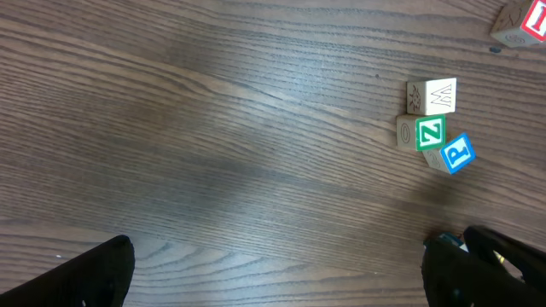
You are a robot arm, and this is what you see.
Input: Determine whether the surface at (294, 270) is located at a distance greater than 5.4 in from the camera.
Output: yes
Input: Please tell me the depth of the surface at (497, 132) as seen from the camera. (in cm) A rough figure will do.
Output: 30 cm
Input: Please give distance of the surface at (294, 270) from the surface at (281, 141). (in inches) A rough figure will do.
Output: 6 in
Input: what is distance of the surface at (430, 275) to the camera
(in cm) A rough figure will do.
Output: 9 cm
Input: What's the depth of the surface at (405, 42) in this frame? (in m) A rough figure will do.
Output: 0.26 m
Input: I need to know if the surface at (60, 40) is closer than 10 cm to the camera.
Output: no
